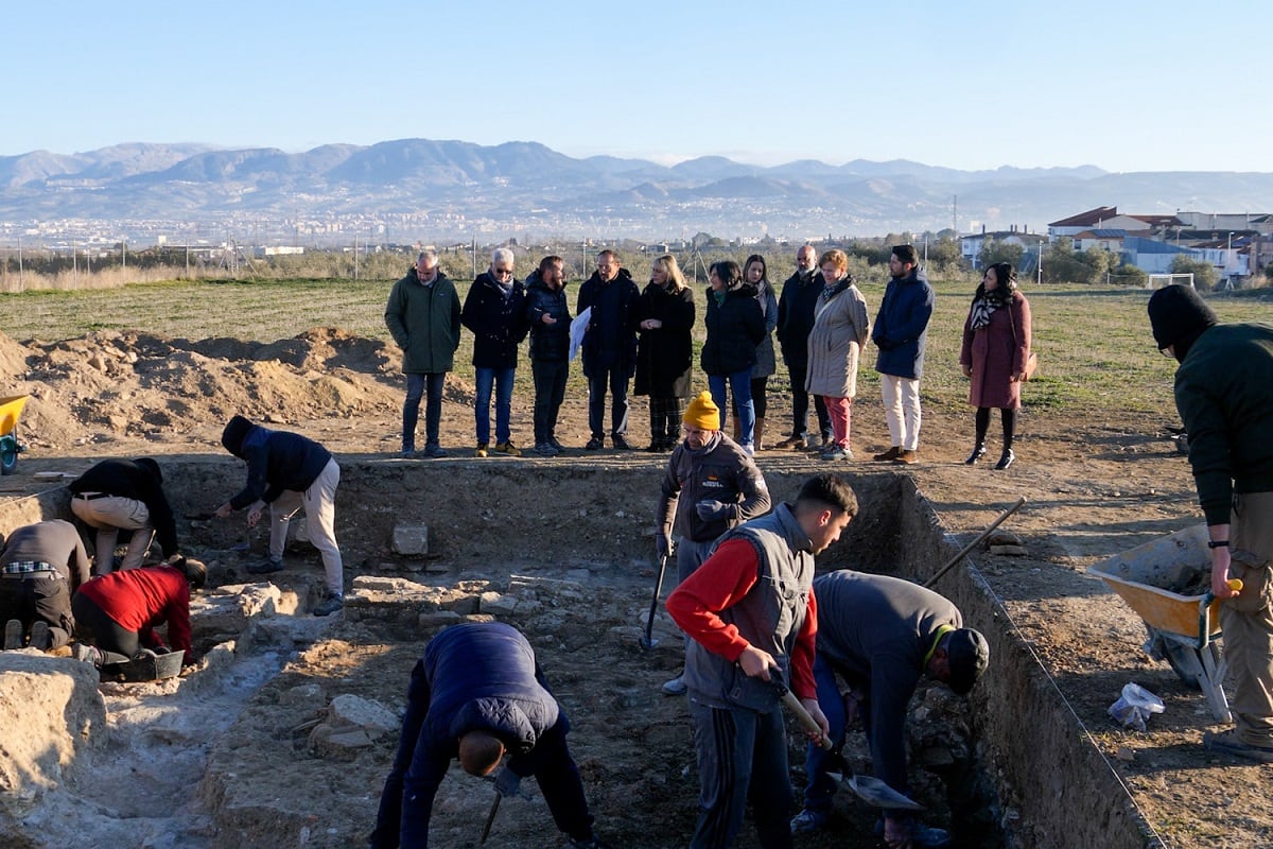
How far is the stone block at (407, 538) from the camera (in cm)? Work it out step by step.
Edges: (391, 540), (428, 540)
Real size ~ 30.7 cm
Size in pixels = 428 - 391 = 37 px
Focal length ~ 1270 px
Distance = focal length * real size / size in pixels = 1270 * 30.7 / 37 = 1053.8 cm
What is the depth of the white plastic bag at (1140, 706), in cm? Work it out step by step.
Edges: (1123, 686), (1162, 713)
Real size ~ 19.3 cm
Size in pixels = sqrt((1162 - 1123)**2 + (713 - 686)**2) = 47 px
Distance = focal length * real size / size in pixels = 1270 * 19.3 / 47 = 521.5 cm
